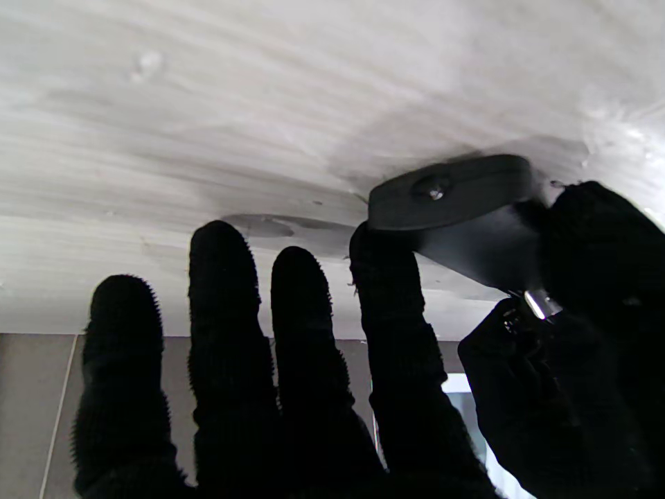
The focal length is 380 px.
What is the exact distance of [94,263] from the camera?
15.0 centimetres

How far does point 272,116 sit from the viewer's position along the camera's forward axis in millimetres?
68

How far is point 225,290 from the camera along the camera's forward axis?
91 millimetres

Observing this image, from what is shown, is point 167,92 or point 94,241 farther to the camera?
point 94,241

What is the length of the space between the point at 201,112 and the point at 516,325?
191 millimetres

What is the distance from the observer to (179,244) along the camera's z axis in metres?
0.13

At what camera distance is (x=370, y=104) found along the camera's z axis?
0.07m

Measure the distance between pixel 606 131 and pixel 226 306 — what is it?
8.9 cm

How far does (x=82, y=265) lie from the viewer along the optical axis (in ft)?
0.50

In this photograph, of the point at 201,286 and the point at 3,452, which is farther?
the point at 3,452

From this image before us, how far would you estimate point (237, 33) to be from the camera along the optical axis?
5.1cm

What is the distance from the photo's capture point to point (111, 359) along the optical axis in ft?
0.31

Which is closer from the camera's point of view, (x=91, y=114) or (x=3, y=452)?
(x=91, y=114)

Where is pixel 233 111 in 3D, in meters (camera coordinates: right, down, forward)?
(-0.017, -0.024, 0.066)

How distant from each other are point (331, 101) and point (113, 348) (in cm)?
8.0

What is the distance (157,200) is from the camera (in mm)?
98

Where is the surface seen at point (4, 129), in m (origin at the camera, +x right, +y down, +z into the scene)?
(-0.060, -0.022, 0.070)

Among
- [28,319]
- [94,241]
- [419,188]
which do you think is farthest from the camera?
[28,319]

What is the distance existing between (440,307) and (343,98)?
0.24 metres

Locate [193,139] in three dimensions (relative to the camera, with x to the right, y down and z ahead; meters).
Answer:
(-0.027, -0.021, 0.074)

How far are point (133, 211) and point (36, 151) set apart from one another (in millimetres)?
30

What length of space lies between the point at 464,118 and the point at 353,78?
0.02m

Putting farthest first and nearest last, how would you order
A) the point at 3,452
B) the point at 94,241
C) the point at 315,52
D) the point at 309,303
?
the point at 3,452
the point at 94,241
the point at 309,303
the point at 315,52
